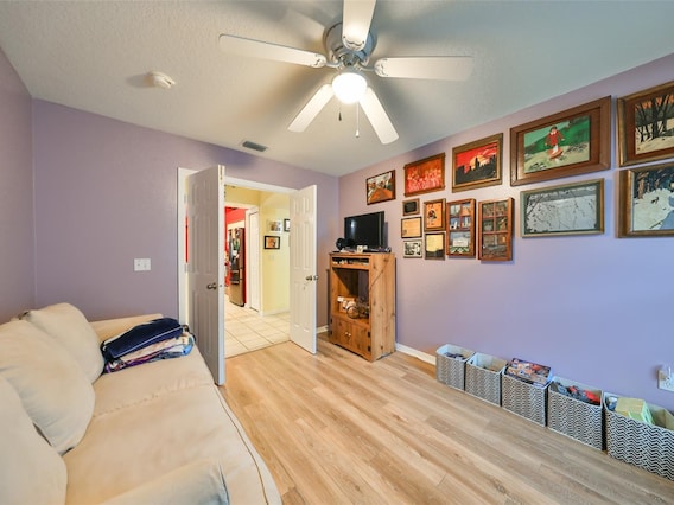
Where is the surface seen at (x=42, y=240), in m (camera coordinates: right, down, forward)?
(-2.28, -0.10, 2.07)

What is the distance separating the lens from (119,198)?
2.32 meters

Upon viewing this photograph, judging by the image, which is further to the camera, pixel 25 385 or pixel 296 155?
pixel 296 155

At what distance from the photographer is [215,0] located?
1208 millimetres

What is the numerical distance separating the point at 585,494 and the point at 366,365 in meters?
1.70

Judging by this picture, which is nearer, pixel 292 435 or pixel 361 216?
pixel 292 435

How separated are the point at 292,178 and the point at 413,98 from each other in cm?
193

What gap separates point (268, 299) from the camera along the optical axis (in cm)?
471

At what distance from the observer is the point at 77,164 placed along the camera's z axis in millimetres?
2171

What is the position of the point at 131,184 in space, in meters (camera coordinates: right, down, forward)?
(-1.86, -0.62, 2.37)

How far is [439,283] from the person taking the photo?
8.35 feet

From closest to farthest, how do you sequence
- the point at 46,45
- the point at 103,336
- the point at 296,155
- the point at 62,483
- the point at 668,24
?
1. the point at 62,483
2. the point at 668,24
3. the point at 46,45
4. the point at 103,336
5. the point at 296,155

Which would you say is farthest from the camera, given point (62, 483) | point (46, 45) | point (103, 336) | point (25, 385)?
point (103, 336)

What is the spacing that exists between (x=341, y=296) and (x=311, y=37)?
8.53 feet

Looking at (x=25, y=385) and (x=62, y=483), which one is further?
(x=25, y=385)

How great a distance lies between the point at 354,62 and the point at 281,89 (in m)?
0.68

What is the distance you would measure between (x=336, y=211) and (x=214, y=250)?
2018 mm

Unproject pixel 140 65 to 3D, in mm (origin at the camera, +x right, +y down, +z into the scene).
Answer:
(-1241, -1194, 1654)

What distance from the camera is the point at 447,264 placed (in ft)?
8.13

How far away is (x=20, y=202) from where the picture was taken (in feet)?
5.91

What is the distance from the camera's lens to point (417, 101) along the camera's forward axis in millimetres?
1873

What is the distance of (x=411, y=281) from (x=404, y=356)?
86 centimetres

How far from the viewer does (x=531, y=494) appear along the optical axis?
1.20m
